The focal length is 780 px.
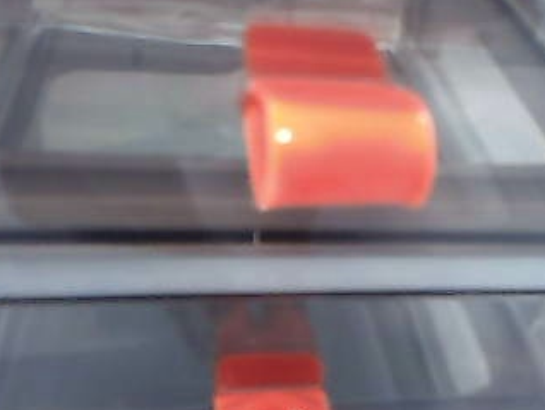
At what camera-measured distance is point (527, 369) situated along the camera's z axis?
0.364ft

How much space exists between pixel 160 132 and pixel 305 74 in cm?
1.7

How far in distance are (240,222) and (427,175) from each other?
0.083 feet

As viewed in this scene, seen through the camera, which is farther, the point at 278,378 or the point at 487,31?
the point at 278,378

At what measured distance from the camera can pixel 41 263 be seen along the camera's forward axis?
3.48 inches

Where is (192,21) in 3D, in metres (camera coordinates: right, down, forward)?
(-0.007, -0.017, 0.073)

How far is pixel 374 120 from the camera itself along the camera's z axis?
0.068 m

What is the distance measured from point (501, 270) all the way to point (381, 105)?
0.037 metres

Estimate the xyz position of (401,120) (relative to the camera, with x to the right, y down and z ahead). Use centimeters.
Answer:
(1.1, -0.7, 6.8)

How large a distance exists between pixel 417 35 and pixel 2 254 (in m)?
0.050

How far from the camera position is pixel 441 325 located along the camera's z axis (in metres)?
0.102

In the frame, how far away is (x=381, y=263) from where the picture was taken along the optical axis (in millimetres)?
93

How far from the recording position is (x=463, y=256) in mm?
94

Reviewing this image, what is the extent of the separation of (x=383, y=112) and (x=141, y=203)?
30 millimetres

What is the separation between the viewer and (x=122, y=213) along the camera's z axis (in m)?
0.085

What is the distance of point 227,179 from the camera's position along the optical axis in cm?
8.4

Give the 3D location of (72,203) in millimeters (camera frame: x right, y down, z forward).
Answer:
(-21, 0, 84)

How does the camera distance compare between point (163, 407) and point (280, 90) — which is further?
point (163, 407)

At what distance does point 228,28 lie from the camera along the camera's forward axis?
0.242 feet

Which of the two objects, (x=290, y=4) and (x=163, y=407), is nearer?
(x=290, y=4)

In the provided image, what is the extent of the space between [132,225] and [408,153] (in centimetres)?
3.3
